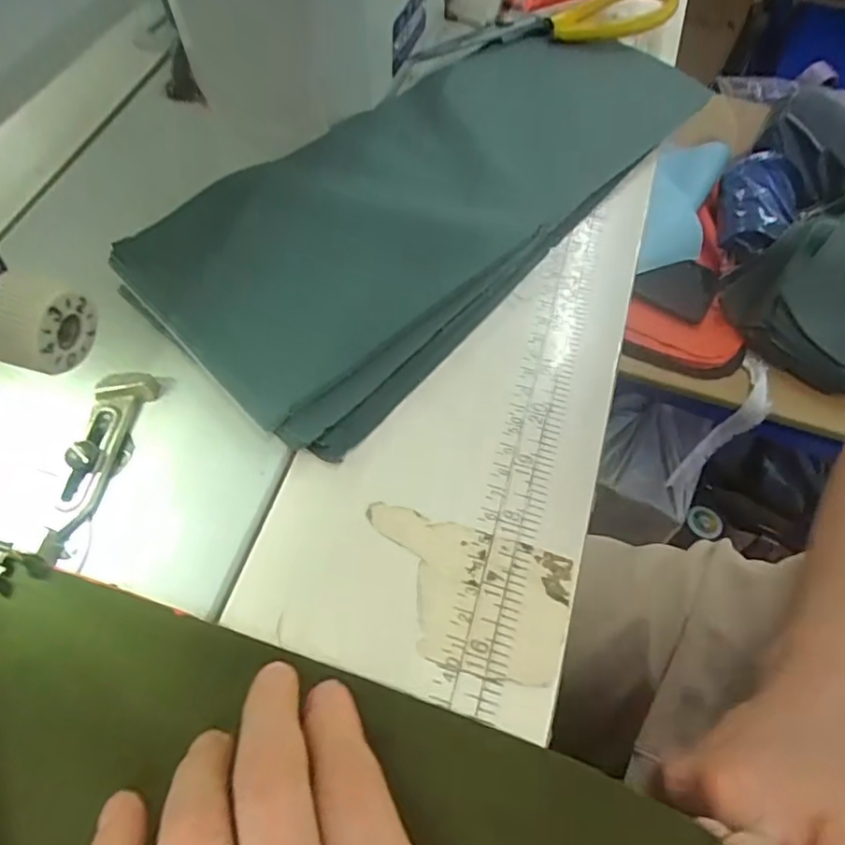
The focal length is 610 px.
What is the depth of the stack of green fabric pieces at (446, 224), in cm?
32.4
